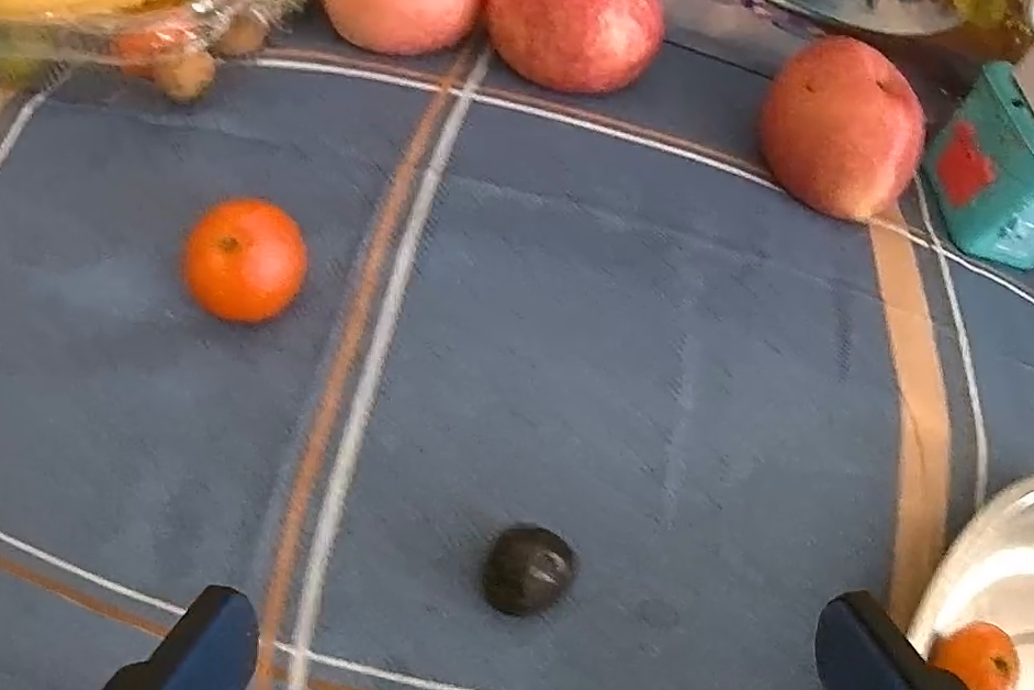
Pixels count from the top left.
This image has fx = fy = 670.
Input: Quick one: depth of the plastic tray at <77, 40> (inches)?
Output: approximately 7.6 in
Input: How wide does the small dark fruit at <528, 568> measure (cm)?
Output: approximately 2.5 cm
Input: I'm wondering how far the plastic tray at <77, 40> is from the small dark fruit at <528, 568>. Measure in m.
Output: approximately 0.255 m
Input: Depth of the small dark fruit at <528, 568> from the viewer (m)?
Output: approximately 0.172 m
